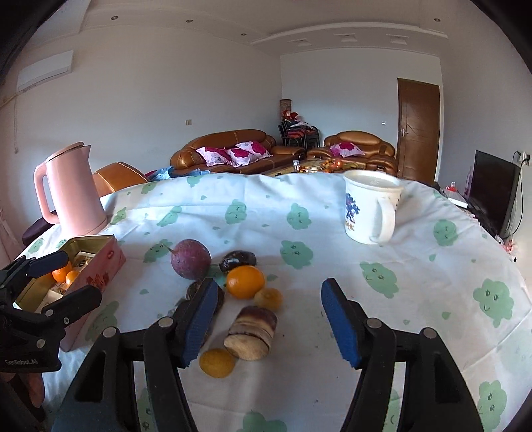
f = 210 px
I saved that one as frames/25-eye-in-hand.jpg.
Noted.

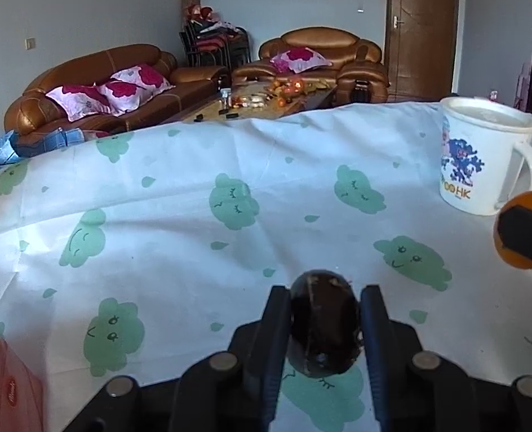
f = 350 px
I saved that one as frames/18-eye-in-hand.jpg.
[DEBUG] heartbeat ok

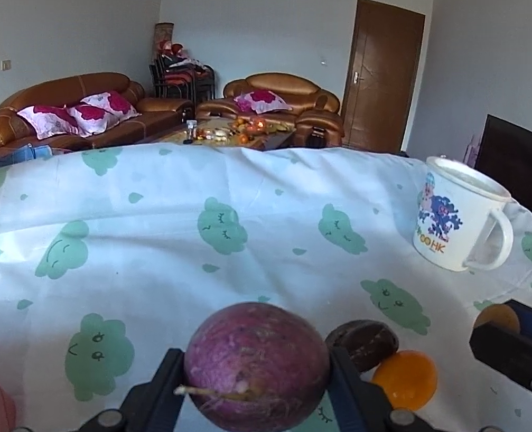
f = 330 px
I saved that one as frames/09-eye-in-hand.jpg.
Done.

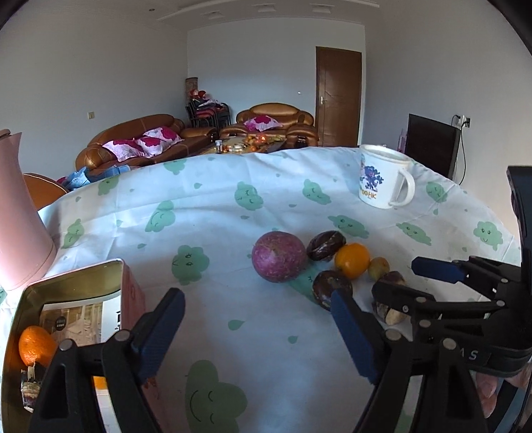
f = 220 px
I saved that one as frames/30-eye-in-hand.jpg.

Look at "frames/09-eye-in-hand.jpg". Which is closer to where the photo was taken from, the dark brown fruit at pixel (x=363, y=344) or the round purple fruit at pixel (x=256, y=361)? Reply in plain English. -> The round purple fruit, I think.
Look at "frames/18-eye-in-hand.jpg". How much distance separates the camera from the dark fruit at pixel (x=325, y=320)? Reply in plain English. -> Somewhere near 4.4 in.
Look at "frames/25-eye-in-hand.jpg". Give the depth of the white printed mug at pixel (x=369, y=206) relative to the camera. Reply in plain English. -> I'd say 10.1 in.
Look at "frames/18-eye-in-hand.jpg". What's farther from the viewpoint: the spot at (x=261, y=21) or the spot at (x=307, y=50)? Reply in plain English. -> The more distant is the spot at (x=261, y=21).
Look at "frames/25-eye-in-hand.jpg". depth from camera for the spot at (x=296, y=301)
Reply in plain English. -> The camera is 8.0 in from the spot at (x=296, y=301).
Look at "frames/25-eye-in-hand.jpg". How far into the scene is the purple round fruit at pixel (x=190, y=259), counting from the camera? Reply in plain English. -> The purple round fruit at pixel (x=190, y=259) sits about 8.6 in away.
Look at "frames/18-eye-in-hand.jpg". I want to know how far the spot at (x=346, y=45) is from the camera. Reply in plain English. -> Maybe 129.5 in.
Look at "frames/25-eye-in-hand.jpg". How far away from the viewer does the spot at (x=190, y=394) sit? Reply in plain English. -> The camera is 4.5 in from the spot at (x=190, y=394).
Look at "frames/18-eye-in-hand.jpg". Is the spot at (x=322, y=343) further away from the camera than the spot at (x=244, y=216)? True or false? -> False.
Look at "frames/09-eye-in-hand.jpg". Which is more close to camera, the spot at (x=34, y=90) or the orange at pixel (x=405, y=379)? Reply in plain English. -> The closer one is the orange at pixel (x=405, y=379).
